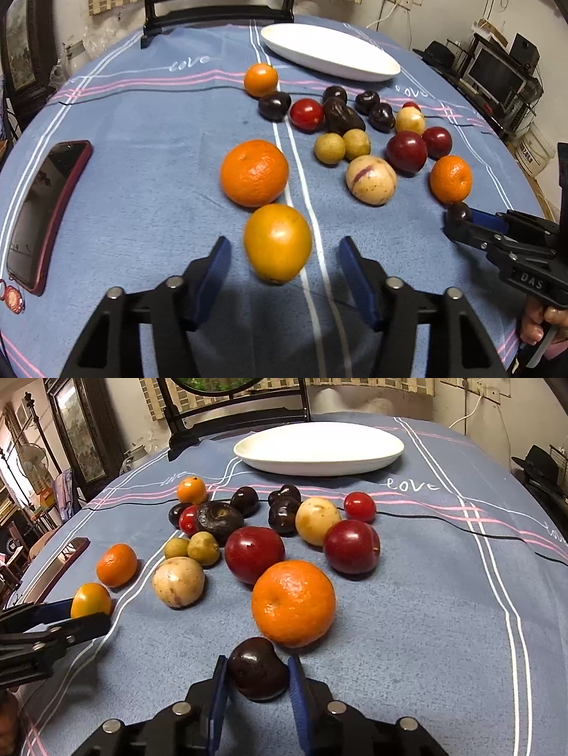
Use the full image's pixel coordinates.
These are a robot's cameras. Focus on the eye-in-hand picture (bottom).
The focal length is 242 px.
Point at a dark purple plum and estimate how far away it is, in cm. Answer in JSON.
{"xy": [258, 667], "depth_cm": 10.7}
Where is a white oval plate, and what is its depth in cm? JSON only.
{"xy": [318, 447], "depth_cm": 32.3}
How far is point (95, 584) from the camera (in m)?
0.173
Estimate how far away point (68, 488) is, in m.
1.271
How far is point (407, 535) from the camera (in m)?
0.170
